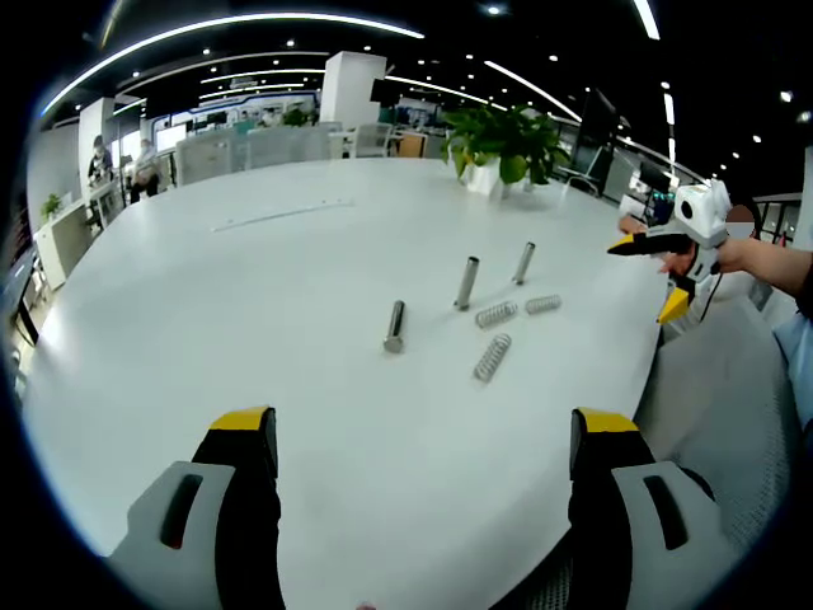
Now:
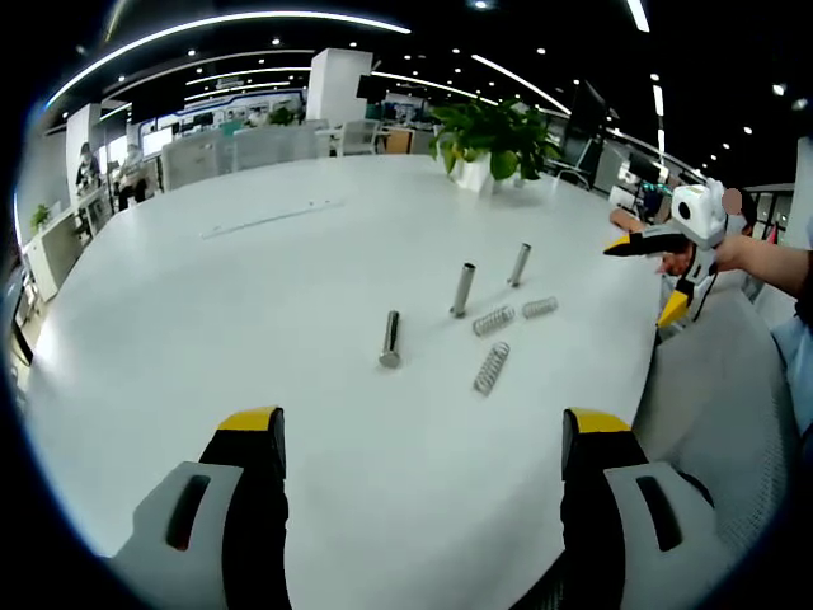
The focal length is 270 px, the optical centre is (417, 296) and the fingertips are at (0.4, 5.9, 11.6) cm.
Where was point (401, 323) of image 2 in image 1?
[406, 313]
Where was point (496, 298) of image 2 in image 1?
[499, 294]
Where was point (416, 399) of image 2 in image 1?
[416, 385]
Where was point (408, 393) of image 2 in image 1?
[409, 381]
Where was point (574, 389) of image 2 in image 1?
[576, 385]
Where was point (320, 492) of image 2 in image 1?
[317, 481]
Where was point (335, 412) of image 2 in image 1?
[337, 396]
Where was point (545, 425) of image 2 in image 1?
[549, 422]
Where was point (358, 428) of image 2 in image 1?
[358, 412]
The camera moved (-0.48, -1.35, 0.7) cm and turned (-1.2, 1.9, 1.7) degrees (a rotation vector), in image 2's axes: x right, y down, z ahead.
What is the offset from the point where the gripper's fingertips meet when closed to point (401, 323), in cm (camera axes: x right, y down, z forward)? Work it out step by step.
Same point in image 1: (406, 313)
Lens distortion: small
Corrected for the turn = (406, 313) rotated by (1.2, -1.9, -1.7) degrees = (397, 308)
Parallax in y = 308 - 323 = -15 px
Pixels from centre = 308 - 296 = 12 px
Depth = (focal length · move down - pixels from centre · move ahead) / parallax = (270 · (-1.35) - 12 · 0.7) / (-15) = (-364.5 - 8.4) / (-15) = -372.9 / (-15) = 24.9 cm
Right of the camera = (x - centre x) · depth / focal length = (401 - 417) · 24.9 / 270 = -1.5 cm
Down from the camera = (y - centre y) · depth / focal length = (323 - 296) · 24.9 / 270 = 2.5 cm
Offset = (right, down, depth) - fingertips = (-1.5, 2.5, 24.9) - (0.4, 5.9, 11.6) = (-1.9, -3.4, 13.3) cm
Would the fingertips close on that exact spot? no
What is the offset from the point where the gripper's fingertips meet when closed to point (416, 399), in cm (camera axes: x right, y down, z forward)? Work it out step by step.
Same point in image 1: (416, 385)
Lens distortion: too large to triangulate
Estimated depth ≈ 19.1 cm
Right of the camera ≈ -0.1 cm
Down from the camera ≈ 7.7 cm
Offset = (right, down, depth) - fingertips = (-0.1, 7.7, 19.1) - (0.4, 5.9, 11.6) = (-0.5, 1.8, 7.5) cm
Would the fingertips close on that exact spot? no
